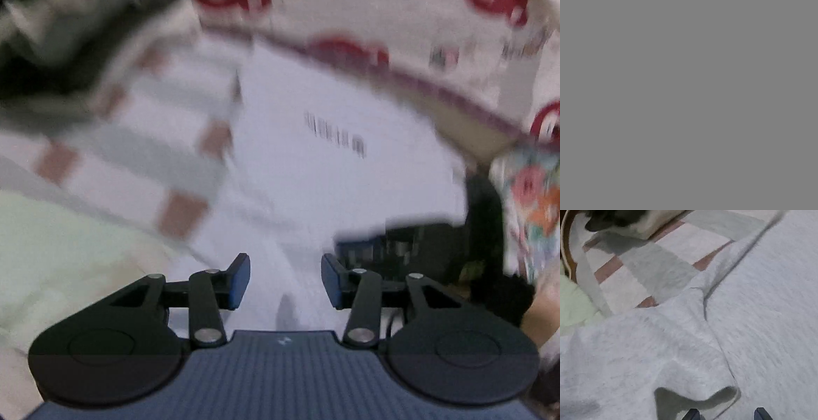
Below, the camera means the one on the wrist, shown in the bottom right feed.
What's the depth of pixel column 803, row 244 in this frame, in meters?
Around 0.255 meters.
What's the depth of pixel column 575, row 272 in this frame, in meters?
Around 0.510 meters.
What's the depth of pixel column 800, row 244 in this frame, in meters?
Around 0.257 meters.
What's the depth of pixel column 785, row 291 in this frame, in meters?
Around 0.215 meters.
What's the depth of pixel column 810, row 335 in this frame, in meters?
Around 0.173 meters.
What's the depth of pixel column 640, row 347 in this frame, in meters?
Around 0.200 meters.
